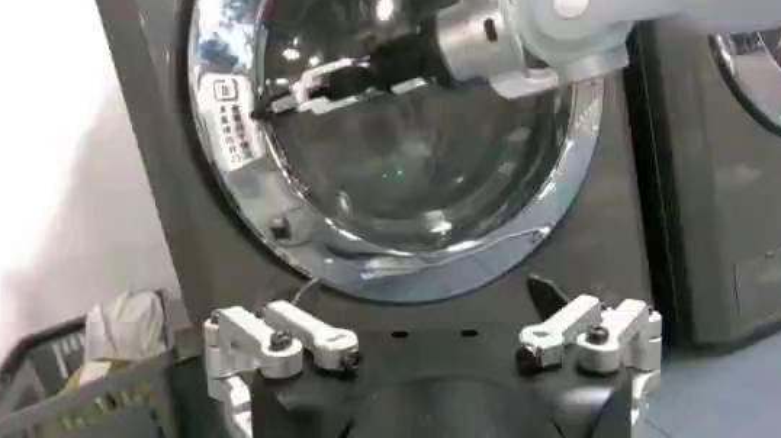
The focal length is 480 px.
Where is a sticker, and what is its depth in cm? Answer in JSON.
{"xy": [225, 90], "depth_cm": 51.4}
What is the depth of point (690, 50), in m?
0.762
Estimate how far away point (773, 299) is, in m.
0.839
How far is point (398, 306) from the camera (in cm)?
62.6
